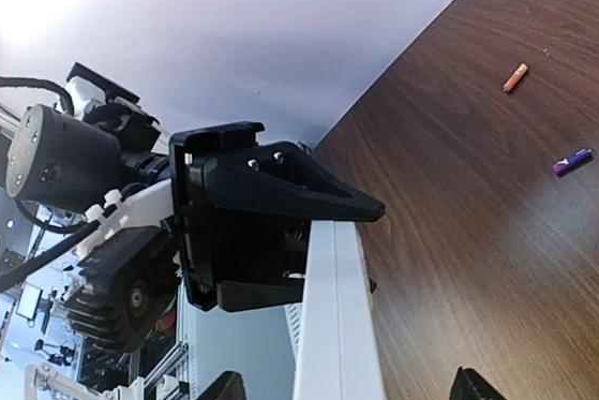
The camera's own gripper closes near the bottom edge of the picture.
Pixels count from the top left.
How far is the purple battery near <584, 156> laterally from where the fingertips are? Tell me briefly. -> 241 mm right, more or less.
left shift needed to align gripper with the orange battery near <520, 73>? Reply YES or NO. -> NO.
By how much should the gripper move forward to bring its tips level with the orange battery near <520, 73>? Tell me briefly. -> About 378 mm, forward only.
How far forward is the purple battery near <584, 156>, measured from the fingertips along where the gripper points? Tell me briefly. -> 239 mm along the approach axis.
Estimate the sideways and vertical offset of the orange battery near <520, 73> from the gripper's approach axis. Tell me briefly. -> You'd move 225 mm right and 68 mm up.
